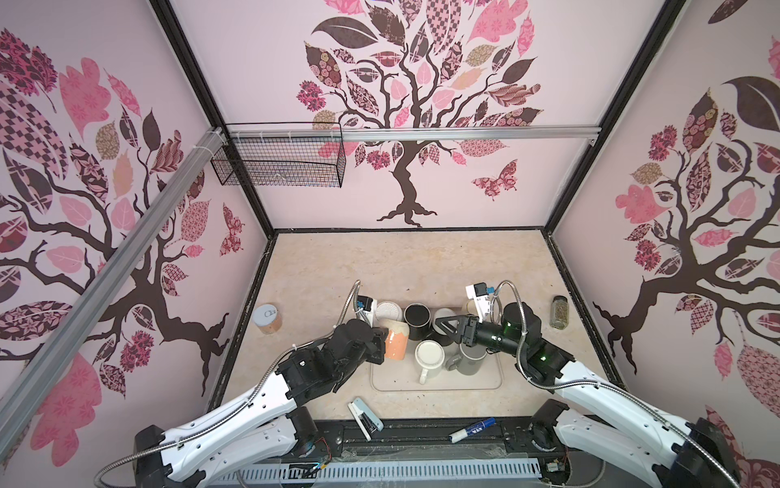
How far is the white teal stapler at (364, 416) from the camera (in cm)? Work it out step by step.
Physical span ≈ 9.8 cm
Opposite edges: (353, 399), (375, 432)
Apparent span = sqrt((375 - 353)^2 + (432 - 399)^2) = 40 px
Focal length ≈ 290 px
Distance from the camera = focal length * physical span / apparent span = 290 * 9.8 / 40 = 71.0 cm
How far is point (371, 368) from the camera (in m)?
0.858
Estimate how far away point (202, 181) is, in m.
0.855
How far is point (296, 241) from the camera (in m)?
1.213
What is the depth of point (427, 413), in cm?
79.6
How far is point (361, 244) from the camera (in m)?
1.190
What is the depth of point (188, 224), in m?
0.793
